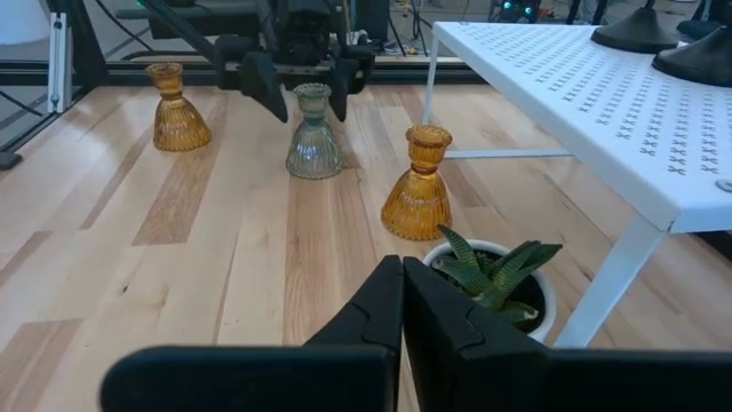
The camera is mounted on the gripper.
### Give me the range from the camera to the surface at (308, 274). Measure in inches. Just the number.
11.8

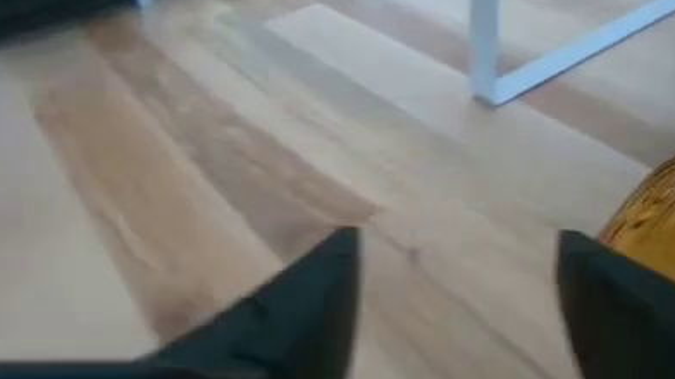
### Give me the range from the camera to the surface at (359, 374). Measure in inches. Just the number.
6.0

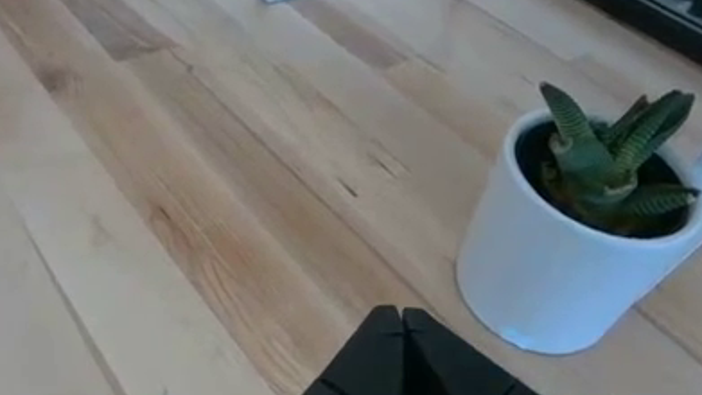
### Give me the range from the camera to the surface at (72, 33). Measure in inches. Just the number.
14.1

